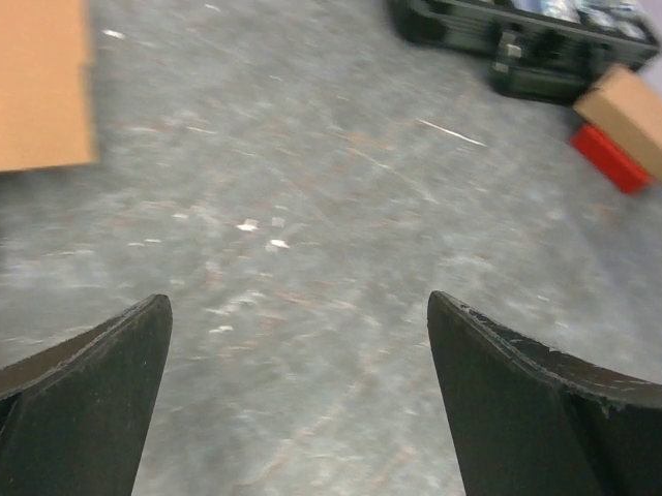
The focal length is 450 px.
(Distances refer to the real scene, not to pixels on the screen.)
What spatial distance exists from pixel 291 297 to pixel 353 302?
1.75 inches

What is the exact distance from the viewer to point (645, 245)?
452 mm

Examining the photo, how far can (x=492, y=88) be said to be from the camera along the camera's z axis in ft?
1.61

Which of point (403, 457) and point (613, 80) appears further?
point (613, 80)

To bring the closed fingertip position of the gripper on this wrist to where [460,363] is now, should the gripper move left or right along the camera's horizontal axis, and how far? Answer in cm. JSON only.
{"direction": "right", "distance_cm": 4.5}

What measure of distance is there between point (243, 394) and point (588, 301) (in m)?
0.30

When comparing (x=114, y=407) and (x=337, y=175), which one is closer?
(x=114, y=407)

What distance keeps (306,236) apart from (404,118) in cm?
17.0

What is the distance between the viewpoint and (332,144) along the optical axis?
374mm

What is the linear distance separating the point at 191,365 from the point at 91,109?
0.663 ft

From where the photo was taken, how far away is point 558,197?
440 mm

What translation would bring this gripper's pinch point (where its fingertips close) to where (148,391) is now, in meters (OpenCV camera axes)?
(-0.041, 0.022, -0.026)

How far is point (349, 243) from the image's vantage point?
0.33 meters

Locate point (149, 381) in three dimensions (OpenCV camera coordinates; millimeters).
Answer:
(-52, 38, 124)

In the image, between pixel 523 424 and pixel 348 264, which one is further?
pixel 348 264

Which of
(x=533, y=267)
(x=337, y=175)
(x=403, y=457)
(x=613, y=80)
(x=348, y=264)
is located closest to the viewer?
(x=403, y=457)

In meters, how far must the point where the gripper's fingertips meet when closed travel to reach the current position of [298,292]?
0.15

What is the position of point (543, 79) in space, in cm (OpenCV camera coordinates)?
(22.5, -18.0, 48.7)

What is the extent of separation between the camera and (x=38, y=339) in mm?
235

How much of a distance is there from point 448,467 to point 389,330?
9.2 cm

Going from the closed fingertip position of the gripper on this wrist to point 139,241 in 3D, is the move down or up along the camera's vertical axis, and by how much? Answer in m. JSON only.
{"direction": "up", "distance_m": 0.023}

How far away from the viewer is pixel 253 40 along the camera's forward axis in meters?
0.40

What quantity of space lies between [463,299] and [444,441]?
0.349 ft

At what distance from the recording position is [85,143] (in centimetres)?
23.9

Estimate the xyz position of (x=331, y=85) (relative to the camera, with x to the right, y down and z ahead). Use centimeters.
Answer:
(0.0, -14.9, 40.8)

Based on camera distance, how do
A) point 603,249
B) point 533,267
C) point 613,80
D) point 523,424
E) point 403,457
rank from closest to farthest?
point 523,424, point 403,457, point 533,267, point 603,249, point 613,80

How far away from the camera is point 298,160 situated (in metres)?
0.35
